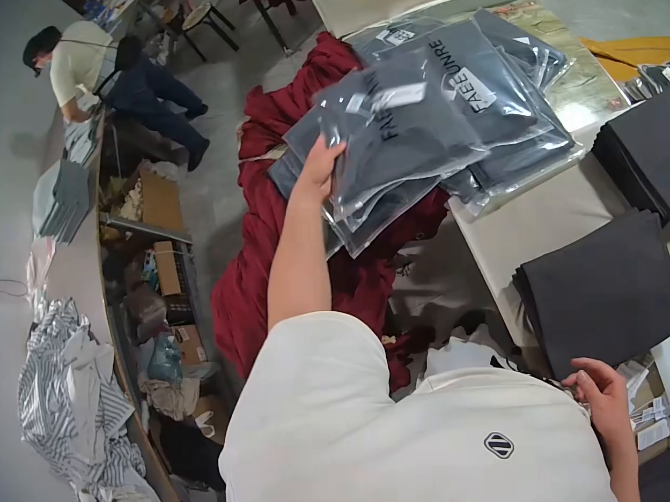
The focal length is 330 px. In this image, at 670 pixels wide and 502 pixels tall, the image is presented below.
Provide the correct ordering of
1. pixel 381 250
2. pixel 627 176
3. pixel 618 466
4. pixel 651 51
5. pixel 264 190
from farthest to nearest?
1. pixel 651 51
2. pixel 264 190
3. pixel 381 250
4. pixel 627 176
5. pixel 618 466

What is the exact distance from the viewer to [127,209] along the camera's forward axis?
184.0 cm

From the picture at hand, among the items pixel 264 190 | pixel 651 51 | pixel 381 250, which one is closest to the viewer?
pixel 381 250

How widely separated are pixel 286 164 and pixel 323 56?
35.0 centimetres

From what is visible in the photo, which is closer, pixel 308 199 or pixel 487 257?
pixel 308 199

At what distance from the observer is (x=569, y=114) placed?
2.251 ft

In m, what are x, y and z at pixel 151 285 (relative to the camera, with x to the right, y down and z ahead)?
(-1.091, 0.181, 1.720)

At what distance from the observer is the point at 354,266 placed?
80.3 cm

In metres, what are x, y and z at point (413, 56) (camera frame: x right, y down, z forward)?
(0.150, -0.447, 0.650)

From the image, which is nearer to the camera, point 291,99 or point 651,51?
point 291,99

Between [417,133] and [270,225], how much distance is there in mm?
487

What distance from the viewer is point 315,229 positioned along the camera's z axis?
0.558 metres

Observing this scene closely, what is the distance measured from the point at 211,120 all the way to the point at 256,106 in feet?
4.349

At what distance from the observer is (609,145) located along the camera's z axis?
512 mm

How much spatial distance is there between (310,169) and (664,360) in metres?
0.924

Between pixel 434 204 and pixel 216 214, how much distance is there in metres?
1.633

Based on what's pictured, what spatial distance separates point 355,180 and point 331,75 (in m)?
0.503

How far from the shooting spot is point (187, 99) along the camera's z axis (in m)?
2.071

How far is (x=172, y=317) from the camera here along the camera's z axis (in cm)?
167.5

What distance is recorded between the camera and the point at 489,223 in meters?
0.681

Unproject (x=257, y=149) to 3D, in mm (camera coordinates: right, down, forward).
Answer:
(-262, -317, 1013)

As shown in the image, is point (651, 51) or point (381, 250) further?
point (651, 51)

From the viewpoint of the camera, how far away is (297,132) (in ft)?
2.630
